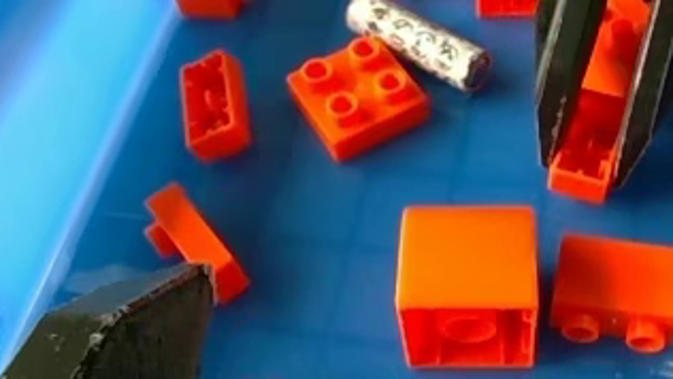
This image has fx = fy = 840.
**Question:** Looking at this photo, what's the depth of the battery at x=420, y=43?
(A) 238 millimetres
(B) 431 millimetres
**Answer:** A

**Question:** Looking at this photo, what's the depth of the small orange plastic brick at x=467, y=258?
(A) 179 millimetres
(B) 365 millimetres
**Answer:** A

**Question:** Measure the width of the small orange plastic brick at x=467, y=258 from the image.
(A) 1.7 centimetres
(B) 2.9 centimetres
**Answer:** B

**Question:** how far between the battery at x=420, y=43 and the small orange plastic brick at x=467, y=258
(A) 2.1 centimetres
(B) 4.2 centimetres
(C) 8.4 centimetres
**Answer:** C

